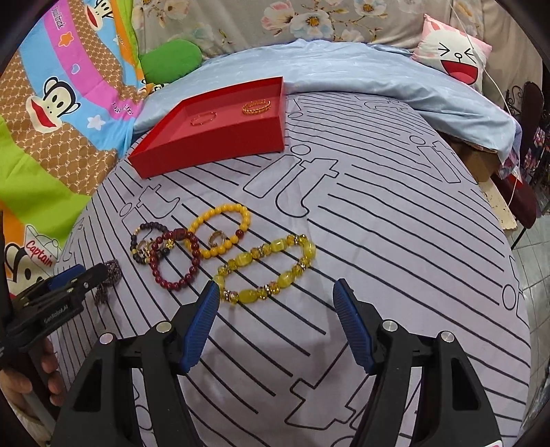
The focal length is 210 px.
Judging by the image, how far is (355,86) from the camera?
35.4 cm

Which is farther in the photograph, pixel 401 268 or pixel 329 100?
pixel 329 100

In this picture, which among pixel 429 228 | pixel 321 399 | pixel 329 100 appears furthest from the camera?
pixel 329 100

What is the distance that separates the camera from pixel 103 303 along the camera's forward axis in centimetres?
17.1

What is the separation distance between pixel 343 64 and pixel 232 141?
498 millimetres

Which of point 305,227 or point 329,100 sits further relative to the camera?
point 329,100

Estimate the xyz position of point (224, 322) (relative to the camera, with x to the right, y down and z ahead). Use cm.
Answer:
(-3.9, 6.9, 14.8)

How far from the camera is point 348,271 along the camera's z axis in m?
0.154

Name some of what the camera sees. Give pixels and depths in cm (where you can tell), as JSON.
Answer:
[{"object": "yellow bead bracelet", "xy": [220, 235]}, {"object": "pale blue quilt", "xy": [343, 79], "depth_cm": 35.6}, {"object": "green cushion", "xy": [172, 60]}, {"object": "red bead bracelet", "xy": [175, 261]}, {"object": "pink face pillow", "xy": [453, 58]}, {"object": "yellow-green stone bracelet", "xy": [268, 271]}]

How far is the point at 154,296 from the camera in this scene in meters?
0.170

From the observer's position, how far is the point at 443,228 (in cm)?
15.5

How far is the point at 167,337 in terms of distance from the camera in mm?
67

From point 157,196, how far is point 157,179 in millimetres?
46

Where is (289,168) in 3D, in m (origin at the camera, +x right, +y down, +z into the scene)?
(0.015, -0.071, 0.236)

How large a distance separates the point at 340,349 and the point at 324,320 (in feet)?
0.079

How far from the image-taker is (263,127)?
228 millimetres

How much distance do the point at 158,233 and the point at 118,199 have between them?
0.157m

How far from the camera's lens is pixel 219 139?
0.796 ft
